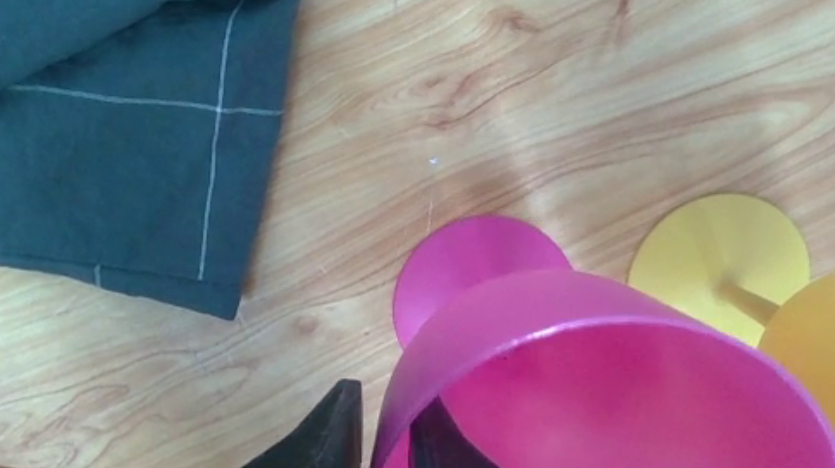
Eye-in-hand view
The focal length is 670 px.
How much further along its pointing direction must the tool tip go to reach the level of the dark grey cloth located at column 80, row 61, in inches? Roughly 4.8 in ahead of the tips.
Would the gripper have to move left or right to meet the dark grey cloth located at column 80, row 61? Left, I think.
